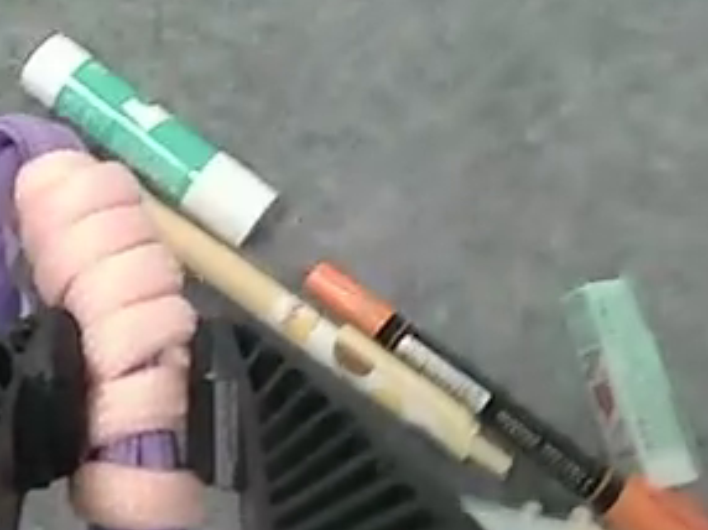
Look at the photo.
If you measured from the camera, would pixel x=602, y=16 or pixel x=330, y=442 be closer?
Pixel x=330, y=442.
